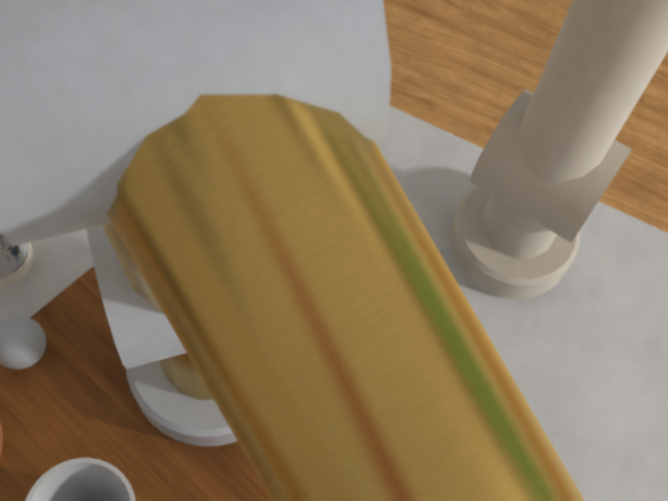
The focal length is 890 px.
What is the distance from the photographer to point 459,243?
28.19 inches

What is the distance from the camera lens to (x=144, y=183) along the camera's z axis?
213mm

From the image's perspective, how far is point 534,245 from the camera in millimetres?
688

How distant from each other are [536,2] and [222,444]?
1687 millimetres

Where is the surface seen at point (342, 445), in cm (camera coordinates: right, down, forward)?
(0.2, 4.5, 20.6)

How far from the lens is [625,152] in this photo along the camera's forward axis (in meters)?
0.607

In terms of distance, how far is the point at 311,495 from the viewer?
0.698 feet

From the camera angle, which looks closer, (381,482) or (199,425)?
(381,482)

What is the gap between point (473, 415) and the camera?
0.694 ft

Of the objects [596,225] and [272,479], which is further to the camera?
[596,225]

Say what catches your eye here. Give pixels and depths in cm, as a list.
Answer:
- ball [18, 342]: 64.8 cm

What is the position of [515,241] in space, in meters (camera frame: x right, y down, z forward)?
(0.140, -0.007, 0.686)

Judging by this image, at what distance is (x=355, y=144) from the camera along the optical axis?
222 mm

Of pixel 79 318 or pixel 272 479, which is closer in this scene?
pixel 272 479

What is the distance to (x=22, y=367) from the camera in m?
0.660

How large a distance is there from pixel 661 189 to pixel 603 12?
1505 millimetres

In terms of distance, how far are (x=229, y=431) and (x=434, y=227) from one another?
0.252m

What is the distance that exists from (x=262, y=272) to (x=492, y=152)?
1.422 feet
